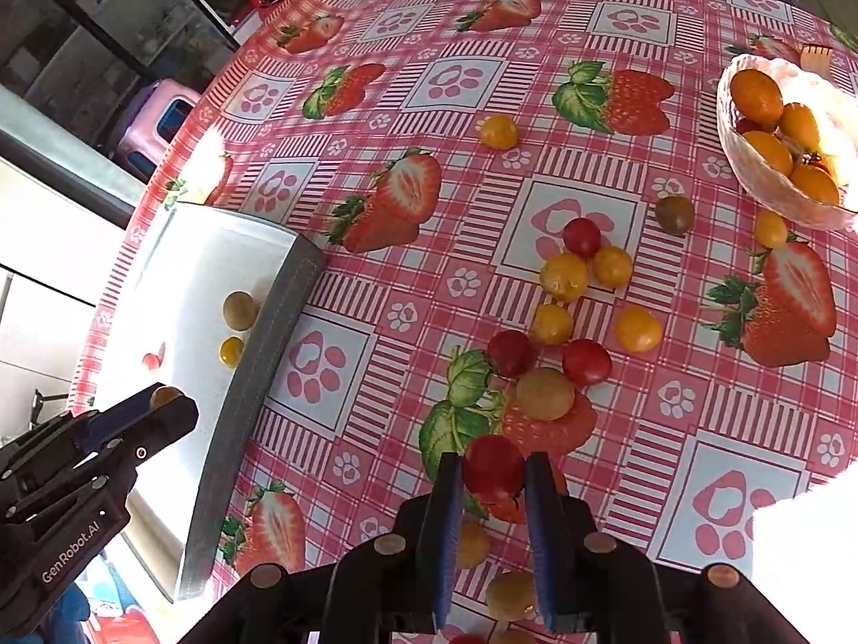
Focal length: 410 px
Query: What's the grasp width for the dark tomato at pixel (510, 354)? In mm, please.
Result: 23
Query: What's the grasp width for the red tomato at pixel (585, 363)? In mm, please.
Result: 24
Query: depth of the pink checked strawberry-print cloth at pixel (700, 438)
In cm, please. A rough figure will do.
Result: 18
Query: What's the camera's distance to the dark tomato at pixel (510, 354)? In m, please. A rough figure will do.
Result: 0.20
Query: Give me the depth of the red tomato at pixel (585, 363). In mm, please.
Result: 189
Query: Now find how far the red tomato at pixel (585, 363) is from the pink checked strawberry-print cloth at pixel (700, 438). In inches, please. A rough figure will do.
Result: 3
